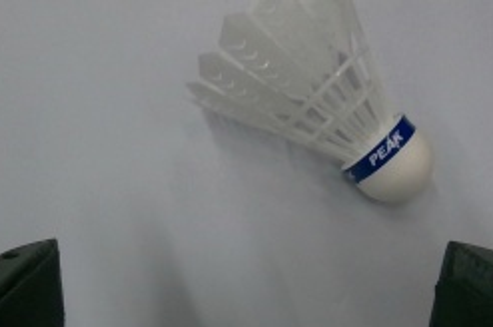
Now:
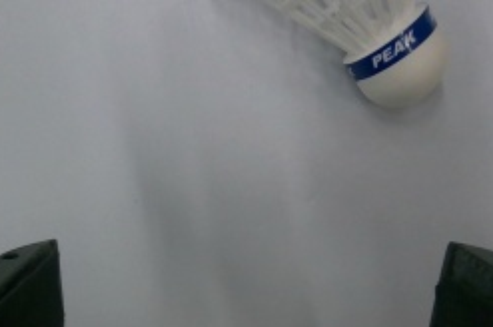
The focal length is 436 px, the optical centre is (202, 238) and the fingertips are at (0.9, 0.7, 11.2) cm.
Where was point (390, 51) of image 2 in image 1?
[383, 149]
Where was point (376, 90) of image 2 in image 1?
[376, 187]
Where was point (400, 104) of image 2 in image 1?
[400, 198]
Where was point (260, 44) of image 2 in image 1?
[262, 168]
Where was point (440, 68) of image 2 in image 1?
[428, 162]
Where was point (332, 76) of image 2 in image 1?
[333, 186]
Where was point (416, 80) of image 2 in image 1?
[410, 173]
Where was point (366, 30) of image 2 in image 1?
[359, 137]
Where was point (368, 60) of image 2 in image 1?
[365, 161]
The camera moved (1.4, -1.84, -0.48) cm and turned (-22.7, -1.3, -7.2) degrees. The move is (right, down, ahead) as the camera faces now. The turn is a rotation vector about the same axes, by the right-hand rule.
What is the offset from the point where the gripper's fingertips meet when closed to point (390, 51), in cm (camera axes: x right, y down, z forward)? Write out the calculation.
In image 1: (383, 149)
Lens distortion: small
Without the rotation = (383, 149) rotated by (22.7, 1.3, 7.2) degrees = (451, -29)
Disparity in y = -29 − 51 = -80 px
Pixels from centre = -29 − 238 = -267 px
Depth = (focal length × move down − pixels from centre × move ahead) ÷ disparity = (436 × (-1.84) − (-267) × (-0.48)) ÷ (-80) = (-802.24 − 128.16) ÷ (-80) = -930.4 ÷ (-80) = 11.6 cm
Right of the camera = (x − centre x) × depth ÷ focal length = (390 − 202) × 11.6 ÷ 436 = 5.0 cm
Down from the camera = (y − centre y) × depth ÷ focal length = (51 − 238) × 11.6 ÷ 436 = -5.0 cm
Offset = (right, down, depth) − fingertips = (5.0, -5.0, 11.6) − (0.9, 0.7, 11.2) = (4.1, -5.7, 0.4) cm
Between the fingers? no
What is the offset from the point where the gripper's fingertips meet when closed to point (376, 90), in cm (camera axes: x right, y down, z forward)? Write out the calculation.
In image 1: (376, 187)
Lens distortion: small
Without the rotation = (376, 187) rotated by (22.7, 1.3, 7.2) degrees = (428, 20)
Disparity in y = 20 − 90 = -70 px
Pixels from centre = 20 − 238 = -218 px
Depth = (focal length × move down − pixels from centre × move ahead) ÷ disparity = (436 × (-1.84) − (-218) × (-0.48)) ÷ (-70) = (-802.24 − 104.64) ÷ (-70) = -906.88 ÷ (-70) = 13.0 cm
Right of the camera = (x − centre x) × depth ÷ focal length = (376 − 202) × 13.0 ÷ 436 = 5.2 cm
Down from the camera = (y − centre y) × depth ÷ focal length = (90 − 238) × 13.0 ÷ 436 = -4.4 cm
Offset = (right, down, depth) − fingertips = (5.2, -4.4, 13.0) − (0.9, 0.7, 11.2) = (4.3, -5.1, 1.8) cm
Between the fingers? no
